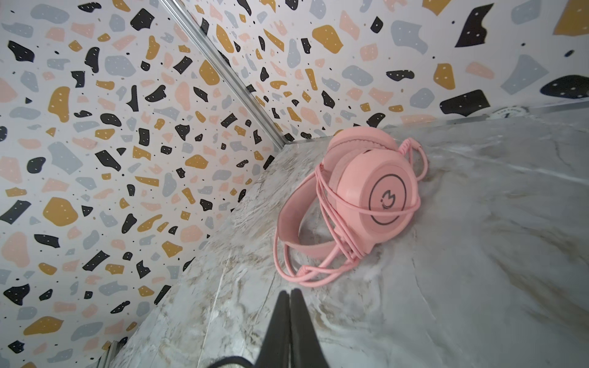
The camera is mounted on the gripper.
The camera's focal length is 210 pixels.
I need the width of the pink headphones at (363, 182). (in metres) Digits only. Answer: 0.202
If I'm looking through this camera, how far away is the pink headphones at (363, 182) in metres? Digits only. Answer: 0.204
